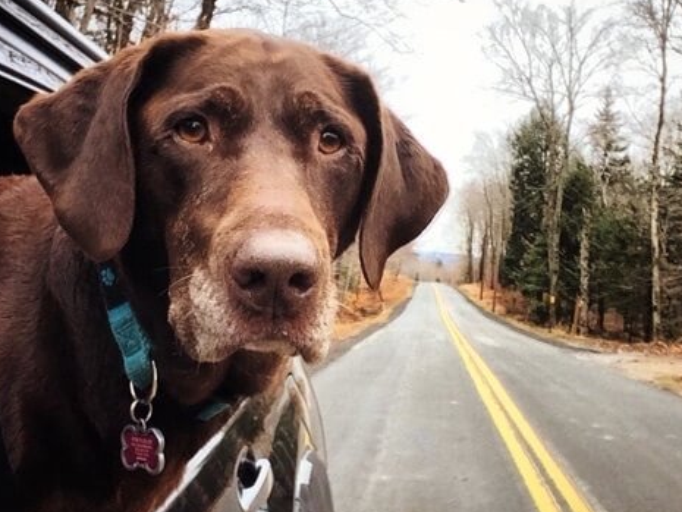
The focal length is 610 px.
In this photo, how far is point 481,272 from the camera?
6733cm

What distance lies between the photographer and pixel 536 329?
31440 millimetres

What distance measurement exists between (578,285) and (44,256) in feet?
119

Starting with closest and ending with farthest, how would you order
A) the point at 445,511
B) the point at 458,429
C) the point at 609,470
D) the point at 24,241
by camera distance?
1. the point at 24,241
2. the point at 445,511
3. the point at 609,470
4. the point at 458,429

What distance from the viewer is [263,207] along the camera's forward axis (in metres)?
1.54

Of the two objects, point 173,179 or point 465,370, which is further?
point 465,370

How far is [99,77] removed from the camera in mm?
1734

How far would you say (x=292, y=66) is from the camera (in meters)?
2.01

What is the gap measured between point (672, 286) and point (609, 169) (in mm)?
8544

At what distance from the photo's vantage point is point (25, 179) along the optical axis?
1.95m

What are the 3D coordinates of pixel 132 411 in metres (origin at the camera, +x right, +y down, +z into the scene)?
(-0.42, 0.32, 1.30)

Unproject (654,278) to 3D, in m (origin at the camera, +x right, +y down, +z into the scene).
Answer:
(12.61, 0.88, 23.72)

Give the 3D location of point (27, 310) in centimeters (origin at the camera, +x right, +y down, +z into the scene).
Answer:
(-70, 12, 143)

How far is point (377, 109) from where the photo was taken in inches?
88.9

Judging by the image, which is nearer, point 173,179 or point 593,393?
point 173,179

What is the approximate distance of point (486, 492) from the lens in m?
5.05

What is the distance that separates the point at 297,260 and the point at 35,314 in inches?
23.1

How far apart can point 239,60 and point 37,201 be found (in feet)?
2.34

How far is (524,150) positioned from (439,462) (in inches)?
1540

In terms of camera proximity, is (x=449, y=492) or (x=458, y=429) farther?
(x=458, y=429)

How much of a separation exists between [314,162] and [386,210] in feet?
1.20

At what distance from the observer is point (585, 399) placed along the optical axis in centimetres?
925

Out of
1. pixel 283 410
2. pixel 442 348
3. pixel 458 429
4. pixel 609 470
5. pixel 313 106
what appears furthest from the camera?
pixel 442 348
